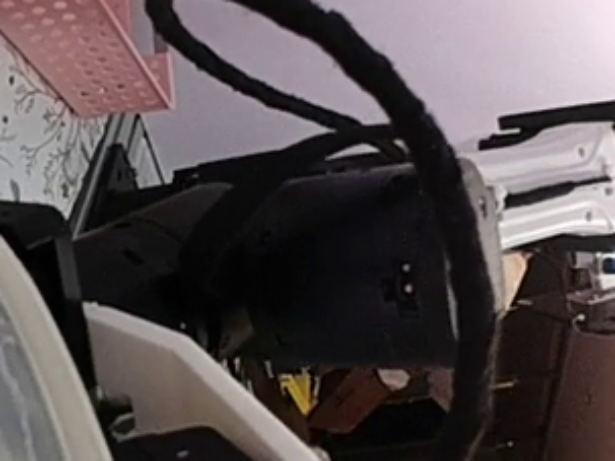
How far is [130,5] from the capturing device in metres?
0.613

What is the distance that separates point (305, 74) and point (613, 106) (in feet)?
1.457

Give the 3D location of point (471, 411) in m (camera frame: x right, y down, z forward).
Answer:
(0.027, 0.028, 0.107)

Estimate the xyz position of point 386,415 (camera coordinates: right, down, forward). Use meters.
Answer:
(0.574, 1.263, 4.690)

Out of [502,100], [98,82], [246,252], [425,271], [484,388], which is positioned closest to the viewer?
[484,388]

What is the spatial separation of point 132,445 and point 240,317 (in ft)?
0.271

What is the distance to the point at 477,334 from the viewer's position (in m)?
0.107

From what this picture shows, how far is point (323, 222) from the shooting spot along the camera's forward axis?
182mm

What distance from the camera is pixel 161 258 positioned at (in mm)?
191

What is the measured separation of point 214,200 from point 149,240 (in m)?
0.033

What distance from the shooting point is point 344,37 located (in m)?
0.113

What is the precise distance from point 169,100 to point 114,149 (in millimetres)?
115

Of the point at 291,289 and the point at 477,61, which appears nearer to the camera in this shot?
the point at 291,289

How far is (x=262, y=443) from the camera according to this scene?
0.376 feet

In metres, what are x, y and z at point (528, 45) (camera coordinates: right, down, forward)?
(0.259, -0.211, 0.757)

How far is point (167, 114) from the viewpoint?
0.799 meters

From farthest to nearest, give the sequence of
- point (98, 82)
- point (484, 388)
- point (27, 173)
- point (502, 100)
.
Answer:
1. point (502, 100)
2. point (98, 82)
3. point (27, 173)
4. point (484, 388)

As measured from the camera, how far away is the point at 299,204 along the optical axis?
18.9 cm

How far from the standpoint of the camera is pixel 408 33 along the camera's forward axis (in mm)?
745

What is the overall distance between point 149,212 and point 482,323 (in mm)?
133

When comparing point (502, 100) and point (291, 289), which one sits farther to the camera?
point (502, 100)

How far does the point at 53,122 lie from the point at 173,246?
0.367 metres

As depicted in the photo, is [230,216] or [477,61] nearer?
[230,216]
